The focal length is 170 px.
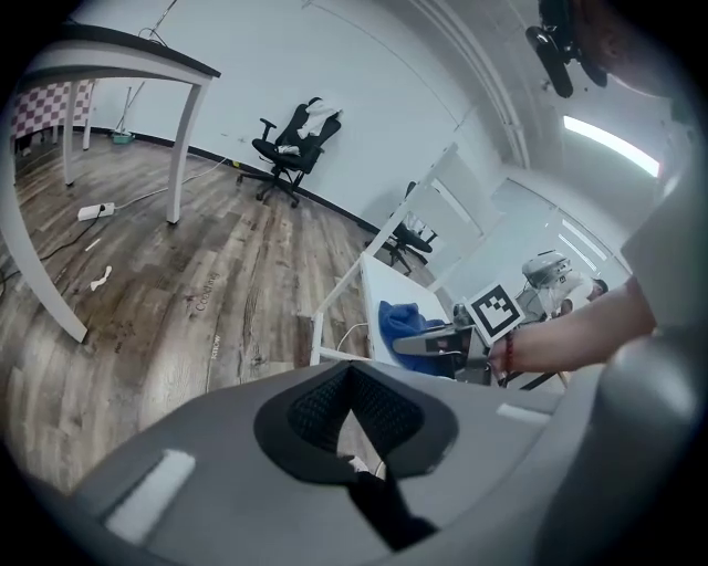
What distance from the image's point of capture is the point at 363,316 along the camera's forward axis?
1.01m

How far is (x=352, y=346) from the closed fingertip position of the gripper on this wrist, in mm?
745

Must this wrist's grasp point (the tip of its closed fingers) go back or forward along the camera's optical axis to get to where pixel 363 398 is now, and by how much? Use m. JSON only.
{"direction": "back", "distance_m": 0.021}

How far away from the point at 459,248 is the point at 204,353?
3.148ft

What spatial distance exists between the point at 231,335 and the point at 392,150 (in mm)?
2501

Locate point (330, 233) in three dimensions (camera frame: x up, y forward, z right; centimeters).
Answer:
(45.1, 161.8, -18.3)

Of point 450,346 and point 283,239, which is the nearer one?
point 450,346

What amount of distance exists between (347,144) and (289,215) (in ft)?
3.95

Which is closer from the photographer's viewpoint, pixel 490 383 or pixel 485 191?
pixel 490 383

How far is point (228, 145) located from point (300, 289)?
1.97m

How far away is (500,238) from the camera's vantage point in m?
2.15

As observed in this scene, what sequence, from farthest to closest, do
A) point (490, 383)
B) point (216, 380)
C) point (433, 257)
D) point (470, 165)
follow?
1. point (433, 257)
2. point (470, 165)
3. point (216, 380)
4. point (490, 383)

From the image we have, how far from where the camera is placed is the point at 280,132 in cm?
136.8

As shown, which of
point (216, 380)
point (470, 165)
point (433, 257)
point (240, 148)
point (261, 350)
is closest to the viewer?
point (216, 380)

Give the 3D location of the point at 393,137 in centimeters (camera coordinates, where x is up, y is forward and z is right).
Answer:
(179.9, 171.4, 56.4)

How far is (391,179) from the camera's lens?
2.12 meters

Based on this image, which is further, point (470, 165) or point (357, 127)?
point (470, 165)

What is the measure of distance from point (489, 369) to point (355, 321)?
2.573ft

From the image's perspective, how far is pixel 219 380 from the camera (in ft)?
1.29

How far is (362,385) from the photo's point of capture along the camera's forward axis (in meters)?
0.09

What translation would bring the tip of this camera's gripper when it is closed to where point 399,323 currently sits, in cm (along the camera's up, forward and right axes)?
(-2.4, 17.2, 8.2)

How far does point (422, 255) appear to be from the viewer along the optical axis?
10.707 feet

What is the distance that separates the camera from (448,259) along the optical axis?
113.70 inches

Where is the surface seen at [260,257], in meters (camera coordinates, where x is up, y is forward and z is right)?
(0.124, 0.867, -0.490)

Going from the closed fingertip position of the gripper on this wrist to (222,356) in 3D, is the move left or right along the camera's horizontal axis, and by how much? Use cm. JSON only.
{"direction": "left", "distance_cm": 42.4}

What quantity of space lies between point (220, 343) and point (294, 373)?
59.1 centimetres

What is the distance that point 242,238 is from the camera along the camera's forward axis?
88.2 centimetres
